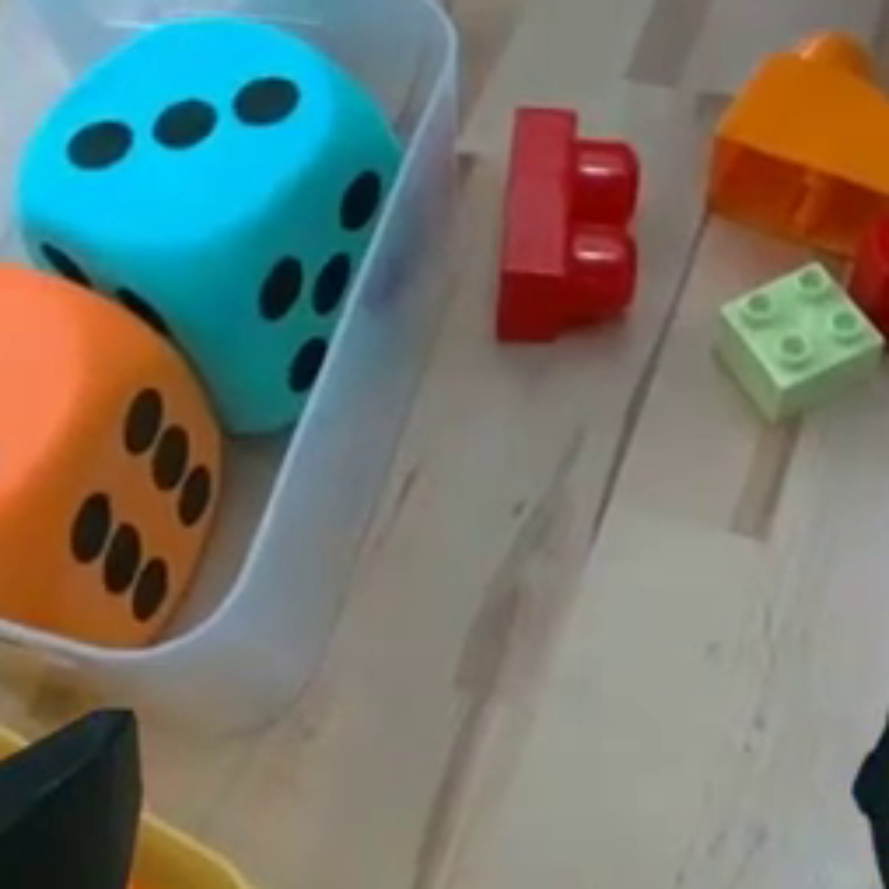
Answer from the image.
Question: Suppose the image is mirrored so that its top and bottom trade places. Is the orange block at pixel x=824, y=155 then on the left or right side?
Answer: right

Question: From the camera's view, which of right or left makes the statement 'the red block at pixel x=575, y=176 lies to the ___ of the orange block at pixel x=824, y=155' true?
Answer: left

